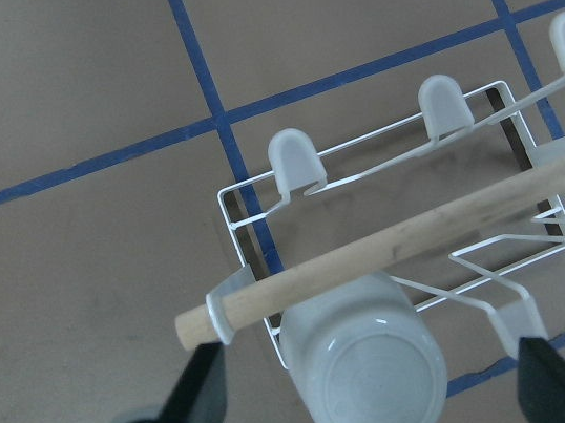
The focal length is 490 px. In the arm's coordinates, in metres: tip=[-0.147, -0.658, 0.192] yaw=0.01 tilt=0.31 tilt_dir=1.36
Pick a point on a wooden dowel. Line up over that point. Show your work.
Wooden dowel: at (435, 228)
Going straight down, the gripper lands at: (357, 337)
Error right in the picture ~ 0.029 m
Error up in the picture ~ 0.041 m
Picture right, in the arm's axes = (cos(yaw), sin(yaw)) = (cos(0.01), sin(0.01)) = (1.000, 0.010)
Picture up, in the arm's axes = (-sin(yaw), cos(yaw)) = (-0.010, 1.000)
Move = error right * picture right + error up * picture up = 0.029 * (1.000, 0.010) + 0.041 * (-0.010, 1.000) = (0.029, 0.041) m
Target = tip + move = (-0.147, -0.658) + (0.029, 0.041) = (-0.118, -0.617) m
Distance to move = sqrt(0.029**2 + 0.041**2) = 0.050 m
Lined up before the move (within 0.02 m)? 0.050 >= 0.02, so no
